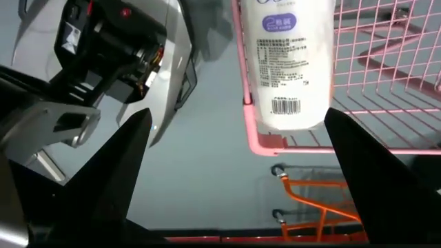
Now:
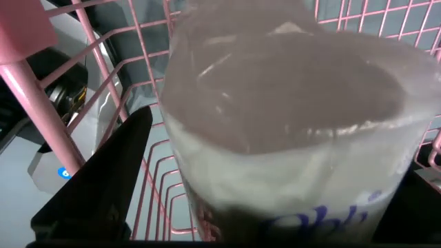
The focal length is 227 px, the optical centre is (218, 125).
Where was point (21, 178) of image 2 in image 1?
[106, 132]
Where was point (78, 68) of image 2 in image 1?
[159, 29]
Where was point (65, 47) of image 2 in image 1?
[151, 11]
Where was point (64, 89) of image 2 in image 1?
[145, 50]
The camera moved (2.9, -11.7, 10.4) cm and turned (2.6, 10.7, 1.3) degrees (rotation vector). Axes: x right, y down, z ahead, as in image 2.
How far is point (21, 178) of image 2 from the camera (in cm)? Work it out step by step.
Same point in image 1: (106, 132)
Lens distortion: small
Corrected for the turn = (106, 132) rotated by (-2.6, -10.7, -1.3) degrees = (47, 147)
Parallax in y = 147 − 178 = -31 px
Pixels from centre = 147 − 125 = 22 px
Depth = (focal length × move down − pixels from centre × move ahead) ÷ parallax = (227 × (-11.7) − 22 × 10.4) ÷ (-31) = (-2655.9 − 228.8) ÷ (-31) = -2884.7 ÷ (-31) = 93.1 cm
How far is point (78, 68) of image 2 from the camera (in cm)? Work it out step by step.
Same point in image 1: (159, 29)
Lens distortion: small
Corrected for the turn = (159, 29) rotated by (-2.6, -10.7, -1.3) degrees = (110, 37)
Parallax in x = 110 − 78 = 32 px
Pixels from centre = 110 − 218 = -108 px
Depth = (focal length × move right − pixels from centre × move ahead) ÷ parallax = (227 × 2.9 − (-108) × 10.4) ÷ 32 = (658.3 − (-1123.2)) ÷ 32 = 1781.5 ÷ 32 = 55.7 cm
